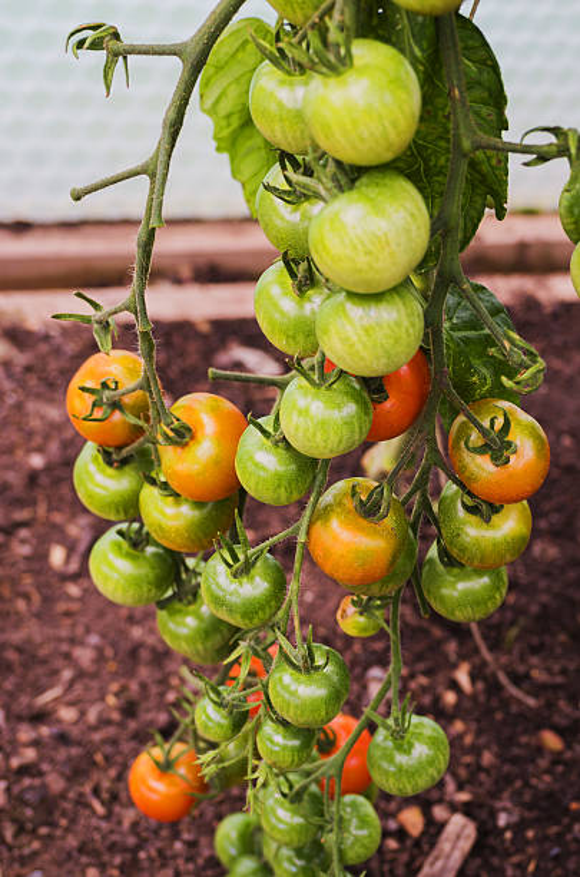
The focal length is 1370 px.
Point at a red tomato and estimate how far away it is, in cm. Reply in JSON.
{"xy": [205, 447], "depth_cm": 42.7}
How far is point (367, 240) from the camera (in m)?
0.336
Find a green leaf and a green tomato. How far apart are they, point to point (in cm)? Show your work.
Green leaf: at (438, 113), depth ~ 40.4 cm
Green tomato: at (365, 106), depth ~ 32.8 cm
Difference across the image ~ 3.0 cm
Depth difference = 40.4 - 32.8 = 7.6 cm
Total distance = sqrt(difference across the image**2 + depth difference**2) = sqrt(3.0**2 + 7.6**2) = 8.2 cm
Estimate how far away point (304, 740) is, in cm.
43.5
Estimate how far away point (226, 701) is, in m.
0.446
